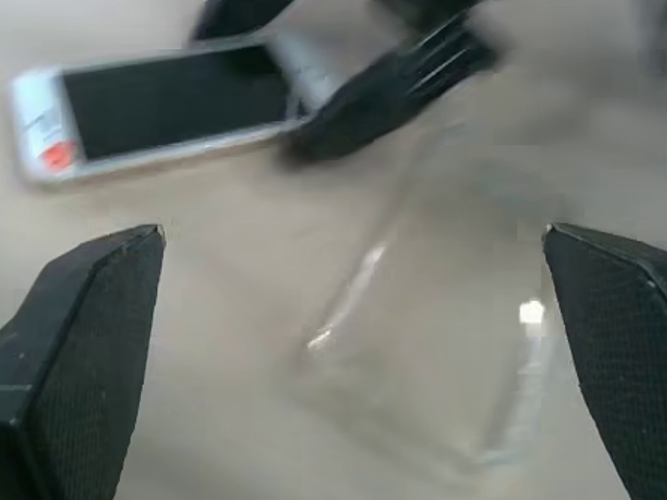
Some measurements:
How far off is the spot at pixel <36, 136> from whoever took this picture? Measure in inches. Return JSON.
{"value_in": 7.3}

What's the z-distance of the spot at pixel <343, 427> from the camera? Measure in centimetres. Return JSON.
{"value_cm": 15.0}

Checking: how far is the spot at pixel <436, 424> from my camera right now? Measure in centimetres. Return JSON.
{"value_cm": 15.6}

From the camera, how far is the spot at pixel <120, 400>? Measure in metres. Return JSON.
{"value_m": 0.079}

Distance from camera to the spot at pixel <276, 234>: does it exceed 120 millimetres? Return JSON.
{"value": true}

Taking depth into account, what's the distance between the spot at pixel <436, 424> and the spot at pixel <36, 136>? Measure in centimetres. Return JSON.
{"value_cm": 15.1}

